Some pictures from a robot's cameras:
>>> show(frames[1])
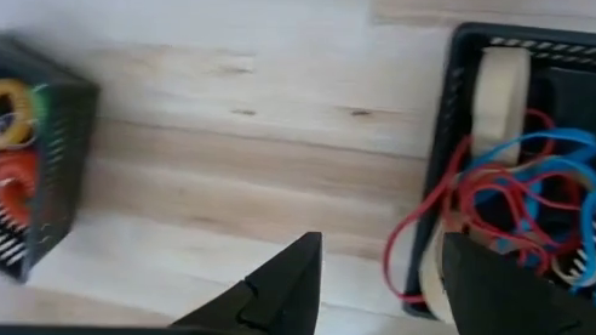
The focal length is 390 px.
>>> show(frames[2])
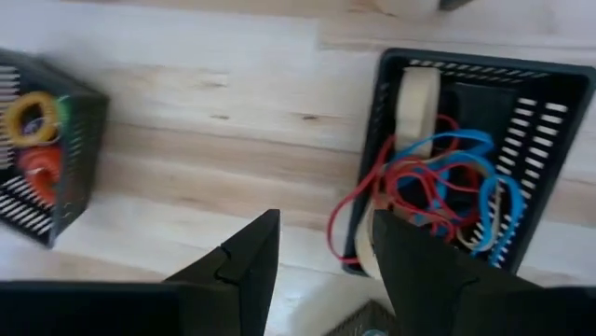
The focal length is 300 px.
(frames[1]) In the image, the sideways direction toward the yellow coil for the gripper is left.
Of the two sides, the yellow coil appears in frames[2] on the left.
